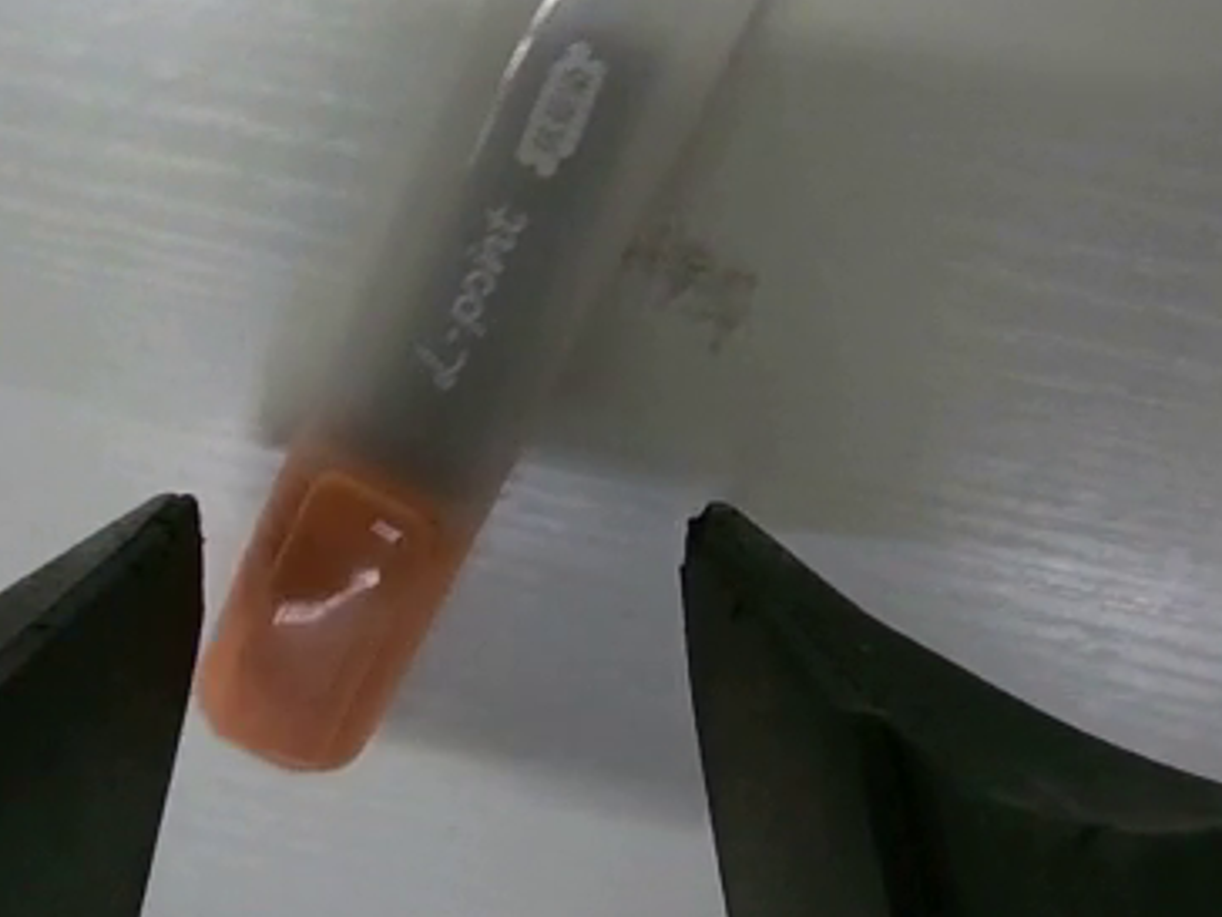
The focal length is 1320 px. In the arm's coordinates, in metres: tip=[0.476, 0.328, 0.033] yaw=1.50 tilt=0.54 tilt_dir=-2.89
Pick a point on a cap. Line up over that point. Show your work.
Cap: pixel (350, 559)
Going straight down, the gripper lands at: (437, 532)
Gap right in the picture ≈ -0.009 m
Gap up in the picture ≈ -0.003 m
Picture right, in the arm's axes = (cos(yaw), sin(yaw)) = (cos(1.50), sin(1.50)) = (0.071, 0.997)
Picture up, in the arm's axes = (-sin(yaw), cos(yaw)) = (-0.997, 0.071)
Move = gap right × picture right + gap up × picture up = -0.009 × (0.071, 0.997) + (-0.003) × (-0.997, 0.071) = (0.002, -0.009) m
New position = tip + move = (0.476, 0.328) + (0.002, -0.009) = (0.478, 0.319) m
Distance to move = √(0.002² + (-0.009)²) = 0.009 m
Lined up to begin with (within 0.02 m)? 0.009 < 0.02, so yes
